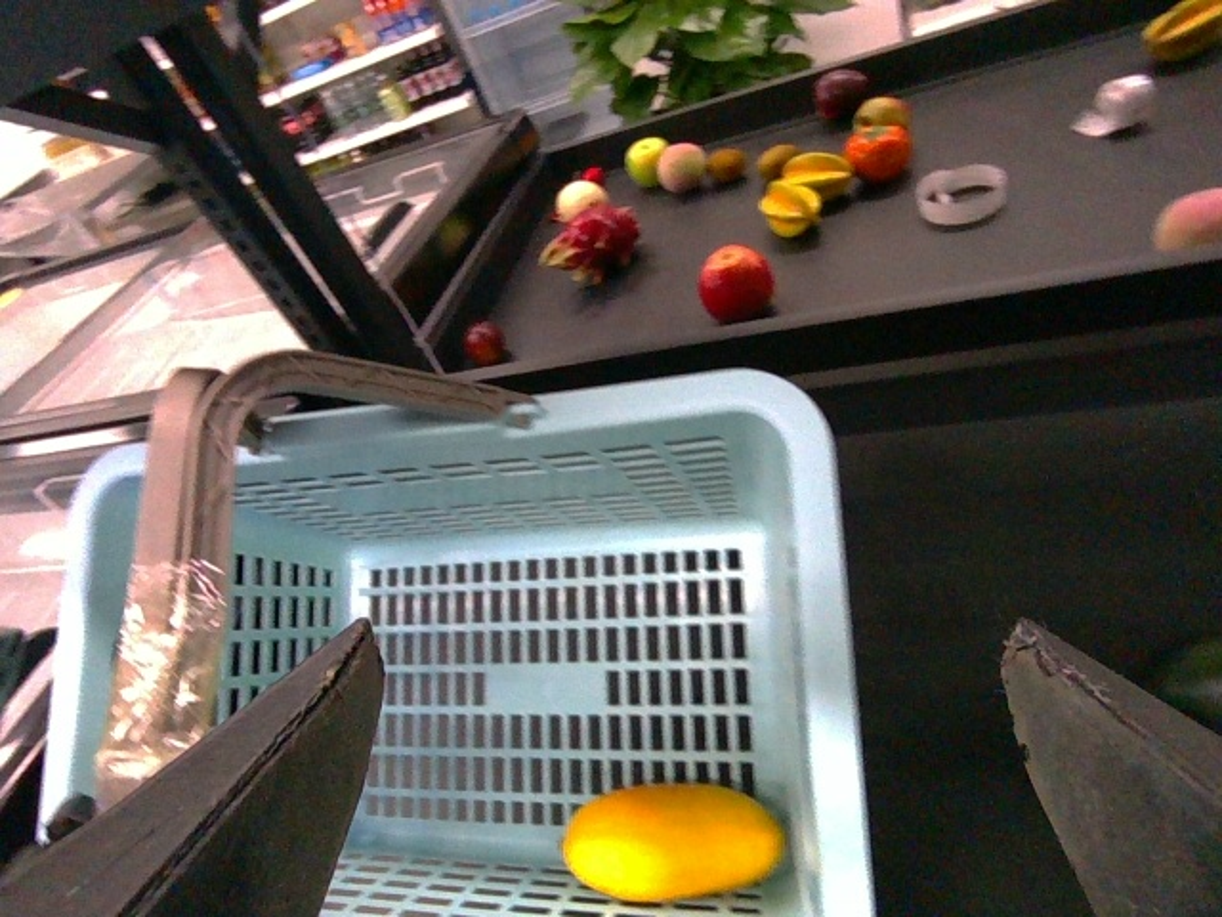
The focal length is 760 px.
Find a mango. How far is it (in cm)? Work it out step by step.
Pixel: (671, 843)
Endpoints: (562, 843), (785, 843)
Size in the image = 785 - 562 = 223 px
Real size ~ 12.1 cm
Distance = focal length * real size / size in the image = 760 * 12.1 / 223 = 41.2 cm
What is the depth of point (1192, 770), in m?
0.07
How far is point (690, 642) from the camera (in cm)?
49.2
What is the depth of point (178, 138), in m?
0.73
